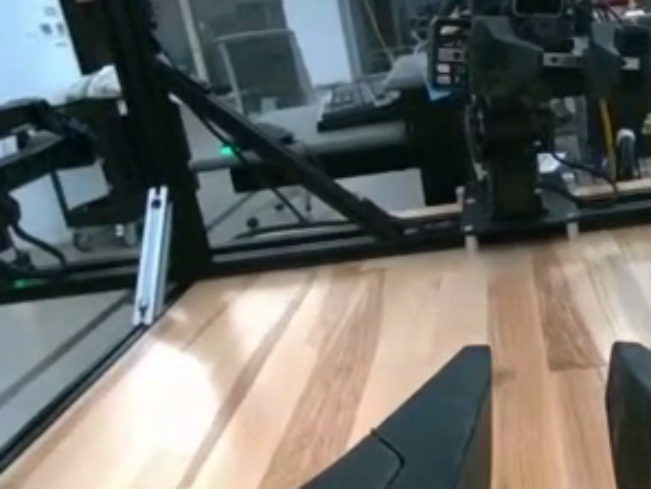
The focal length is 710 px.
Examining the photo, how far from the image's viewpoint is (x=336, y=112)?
1328 millimetres

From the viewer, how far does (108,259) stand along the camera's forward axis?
92.3 cm

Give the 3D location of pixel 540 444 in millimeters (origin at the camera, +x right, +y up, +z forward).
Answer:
(127, -119, 404)

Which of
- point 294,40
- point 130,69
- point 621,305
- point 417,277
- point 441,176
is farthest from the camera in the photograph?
point 294,40

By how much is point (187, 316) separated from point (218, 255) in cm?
12.5

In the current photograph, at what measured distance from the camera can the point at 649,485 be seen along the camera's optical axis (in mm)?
78

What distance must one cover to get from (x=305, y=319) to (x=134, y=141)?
285 millimetres

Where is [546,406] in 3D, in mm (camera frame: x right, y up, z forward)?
(142, -105, 439)

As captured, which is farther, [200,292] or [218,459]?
[200,292]

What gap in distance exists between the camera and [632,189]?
30.63 inches

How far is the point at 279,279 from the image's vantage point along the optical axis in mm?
802

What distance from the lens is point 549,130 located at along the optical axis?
0.70 metres

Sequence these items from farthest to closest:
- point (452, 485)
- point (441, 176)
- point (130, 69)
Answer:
point (441, 176) → point (130, 69) → point (452, 485)

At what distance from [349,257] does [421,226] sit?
0.09 meters

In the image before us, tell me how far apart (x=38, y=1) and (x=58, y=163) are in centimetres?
385.7

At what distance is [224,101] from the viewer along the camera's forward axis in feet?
2.59

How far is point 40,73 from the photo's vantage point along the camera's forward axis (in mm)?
4440

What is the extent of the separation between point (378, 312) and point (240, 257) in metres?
0.24

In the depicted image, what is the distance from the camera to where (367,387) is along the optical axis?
20.46 inches

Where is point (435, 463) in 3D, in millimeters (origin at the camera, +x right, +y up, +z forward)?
(11, -21, 67)

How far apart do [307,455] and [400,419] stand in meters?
0.39

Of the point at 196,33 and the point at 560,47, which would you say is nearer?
the point at 560,47
